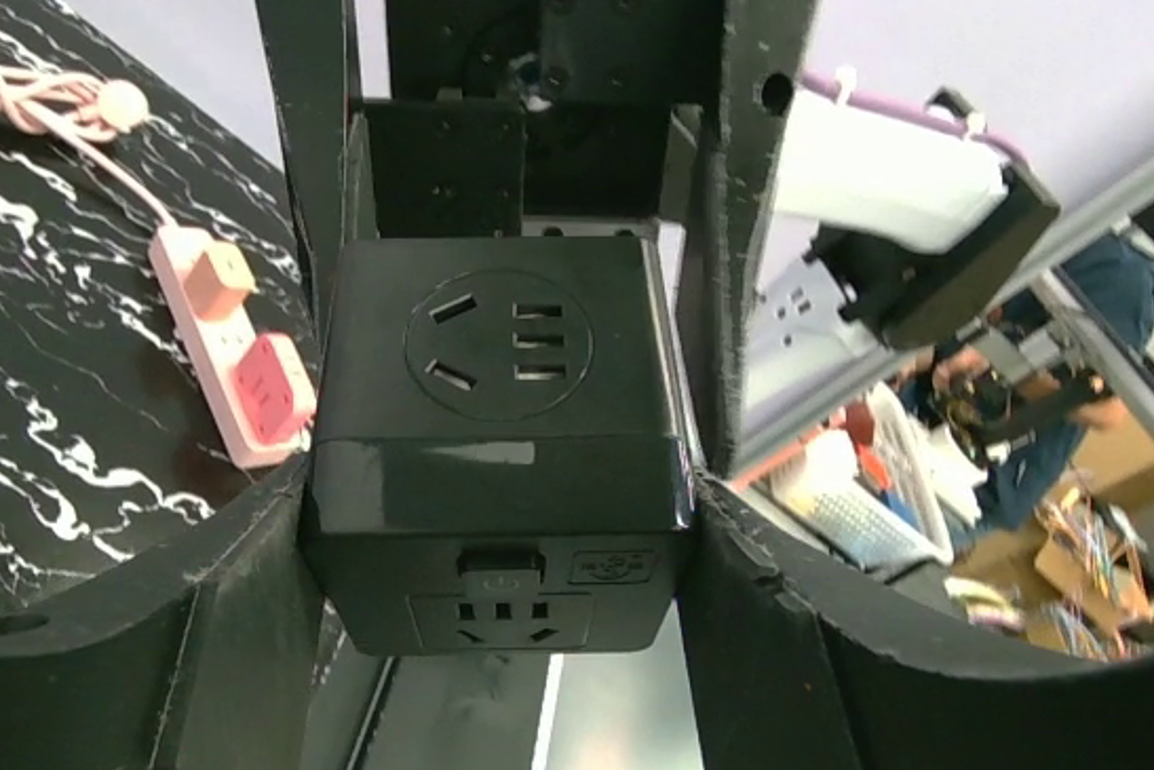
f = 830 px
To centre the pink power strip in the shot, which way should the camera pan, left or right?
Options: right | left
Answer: left
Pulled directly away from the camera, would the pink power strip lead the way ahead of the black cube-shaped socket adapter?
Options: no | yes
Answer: yes
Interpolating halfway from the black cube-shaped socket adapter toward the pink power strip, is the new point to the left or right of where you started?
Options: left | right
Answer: left
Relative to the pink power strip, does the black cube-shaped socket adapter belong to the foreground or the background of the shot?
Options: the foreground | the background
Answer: the foreground
